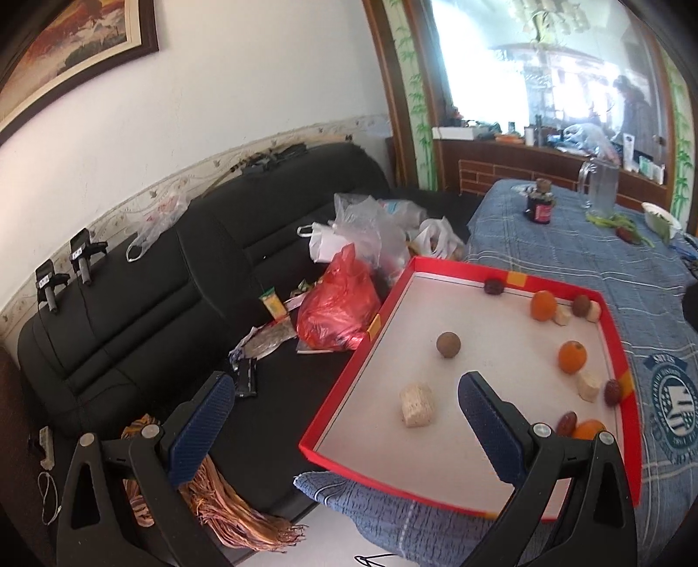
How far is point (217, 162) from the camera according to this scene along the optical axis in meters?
0.93

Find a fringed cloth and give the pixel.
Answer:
[218, 510]

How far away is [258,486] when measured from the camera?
0.46m

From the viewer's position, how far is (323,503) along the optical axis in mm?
172

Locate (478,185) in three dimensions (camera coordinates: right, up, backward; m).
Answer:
(0.642, 0.536, -1.121)

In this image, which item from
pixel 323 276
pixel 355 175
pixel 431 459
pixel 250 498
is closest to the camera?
pixel 431 459

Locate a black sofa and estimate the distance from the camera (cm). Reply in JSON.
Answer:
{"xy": [144, 305], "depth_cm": 65.7}

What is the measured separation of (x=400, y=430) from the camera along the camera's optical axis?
177 millimetres

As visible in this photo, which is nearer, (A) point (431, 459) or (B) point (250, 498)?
(A) point (431, 459)

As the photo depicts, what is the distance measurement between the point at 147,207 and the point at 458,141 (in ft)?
4.55

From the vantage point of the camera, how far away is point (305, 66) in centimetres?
99.5

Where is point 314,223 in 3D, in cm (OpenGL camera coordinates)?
(-12.0, 26.9, -98.3)

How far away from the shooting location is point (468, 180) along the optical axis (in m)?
1.16

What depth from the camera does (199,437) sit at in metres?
0.07

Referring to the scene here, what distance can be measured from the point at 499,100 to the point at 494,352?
1419mm

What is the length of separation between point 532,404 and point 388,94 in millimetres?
1541

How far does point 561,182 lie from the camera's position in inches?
30.65

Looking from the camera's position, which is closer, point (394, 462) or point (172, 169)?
point (394, 462)

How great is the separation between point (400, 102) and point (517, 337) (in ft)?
4.88
